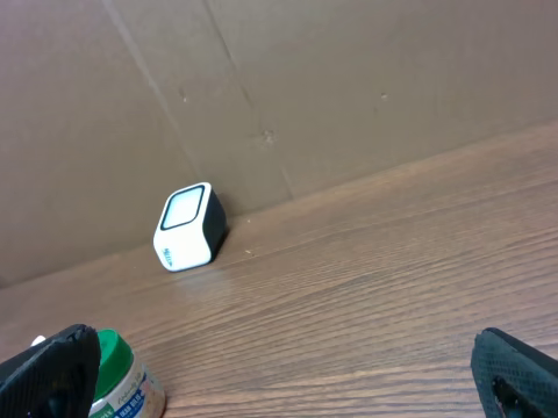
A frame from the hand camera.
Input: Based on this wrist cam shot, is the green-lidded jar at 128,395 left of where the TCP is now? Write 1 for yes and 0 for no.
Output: 1
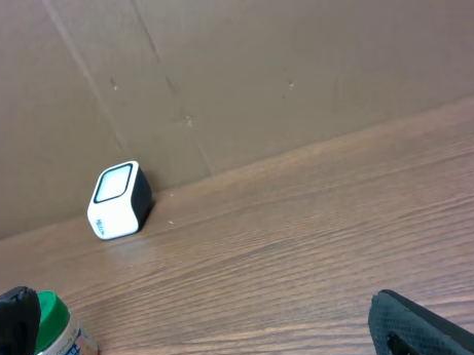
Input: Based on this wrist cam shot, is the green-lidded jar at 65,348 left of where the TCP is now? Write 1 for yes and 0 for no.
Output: 1
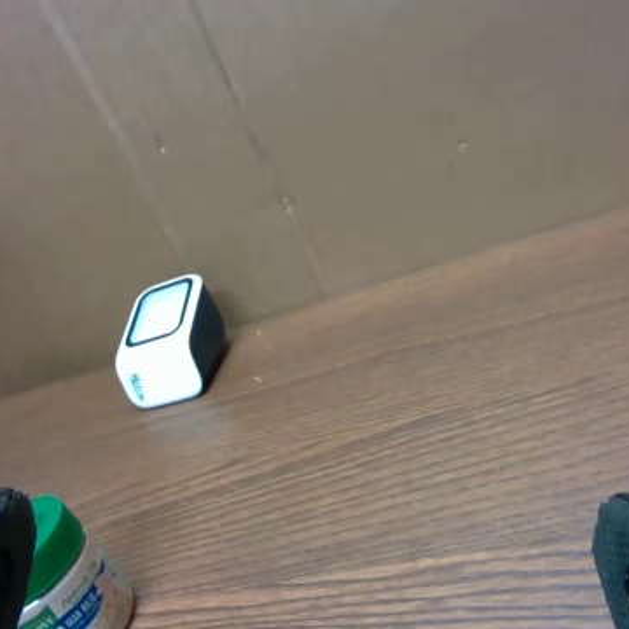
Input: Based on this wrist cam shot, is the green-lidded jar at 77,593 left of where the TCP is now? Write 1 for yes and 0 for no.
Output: 1
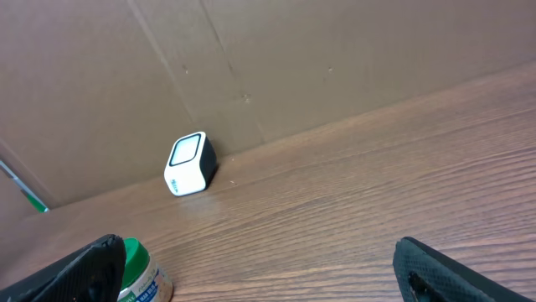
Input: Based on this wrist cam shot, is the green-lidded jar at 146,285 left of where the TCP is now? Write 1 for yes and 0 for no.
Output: 1
